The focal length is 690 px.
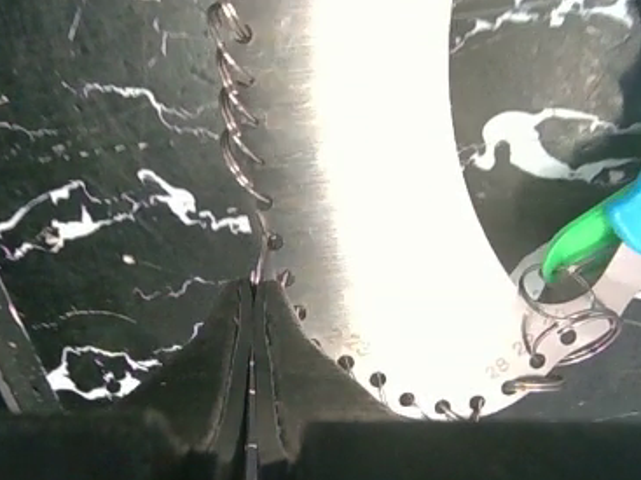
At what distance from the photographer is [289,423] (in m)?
0.076

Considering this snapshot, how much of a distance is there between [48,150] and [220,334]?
0.428ft

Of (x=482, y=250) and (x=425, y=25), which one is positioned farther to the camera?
(x=482, y=250)

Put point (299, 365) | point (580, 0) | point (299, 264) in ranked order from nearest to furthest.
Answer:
point (299, 365)
point (580, 0)
point (299, 264)

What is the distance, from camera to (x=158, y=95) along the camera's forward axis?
19.6 centimetres

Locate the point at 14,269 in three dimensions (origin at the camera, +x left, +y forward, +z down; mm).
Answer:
(108, 234, 11)

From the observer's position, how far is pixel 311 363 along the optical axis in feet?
0.319

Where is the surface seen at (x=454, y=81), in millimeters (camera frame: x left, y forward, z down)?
(-35, 182, -42)

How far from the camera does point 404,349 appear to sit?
0.219 meters

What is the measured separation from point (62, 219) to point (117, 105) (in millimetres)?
47

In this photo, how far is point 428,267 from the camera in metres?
0.207

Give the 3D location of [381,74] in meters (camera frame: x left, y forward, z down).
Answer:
(-0.016, 0.182, -0.044)

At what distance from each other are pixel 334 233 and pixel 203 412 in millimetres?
131

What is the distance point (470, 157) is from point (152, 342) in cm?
12.6

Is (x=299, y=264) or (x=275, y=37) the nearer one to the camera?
(x=275, y=37)

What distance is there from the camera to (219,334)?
10.9 centimetres

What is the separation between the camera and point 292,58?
0.182 meters

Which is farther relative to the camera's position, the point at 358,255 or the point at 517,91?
the point at 358,255

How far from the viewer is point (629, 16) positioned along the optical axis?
0.169 meters

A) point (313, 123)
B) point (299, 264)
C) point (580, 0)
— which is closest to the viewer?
point (580, 0)

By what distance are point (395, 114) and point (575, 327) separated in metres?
0.081

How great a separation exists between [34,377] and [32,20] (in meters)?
0.139

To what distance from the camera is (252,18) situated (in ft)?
0.587
